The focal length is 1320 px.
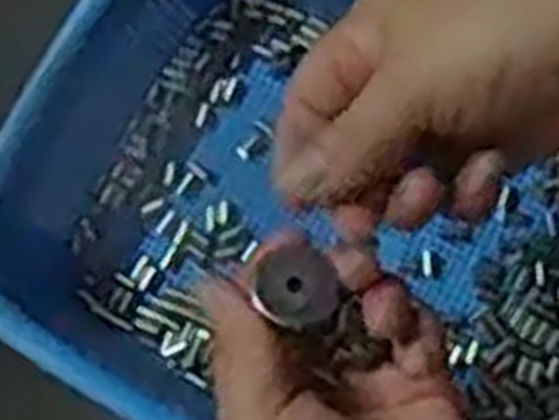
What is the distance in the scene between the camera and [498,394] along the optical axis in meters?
0.562

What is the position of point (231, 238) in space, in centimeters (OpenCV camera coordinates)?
(-2.1, 1.2, 60.1)

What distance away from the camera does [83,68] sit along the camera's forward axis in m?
0.607

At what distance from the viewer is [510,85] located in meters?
0.407

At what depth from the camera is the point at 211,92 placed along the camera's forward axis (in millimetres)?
613

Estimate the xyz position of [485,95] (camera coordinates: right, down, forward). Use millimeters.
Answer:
(64, -36, 409)

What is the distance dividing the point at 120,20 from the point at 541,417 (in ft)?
0.849

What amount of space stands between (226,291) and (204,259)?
15.2cm

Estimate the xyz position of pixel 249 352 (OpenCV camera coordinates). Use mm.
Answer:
(-9, 46, 436)

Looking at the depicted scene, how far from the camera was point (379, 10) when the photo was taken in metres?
0.442

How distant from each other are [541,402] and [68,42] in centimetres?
26.1

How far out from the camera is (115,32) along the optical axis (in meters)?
0.611

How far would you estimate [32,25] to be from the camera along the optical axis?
38.99 inches

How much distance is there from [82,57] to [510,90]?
257mm

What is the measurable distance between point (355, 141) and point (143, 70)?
213mm

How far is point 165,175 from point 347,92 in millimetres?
179

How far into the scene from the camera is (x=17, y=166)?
602mm

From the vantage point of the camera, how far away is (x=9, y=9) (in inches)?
39.11
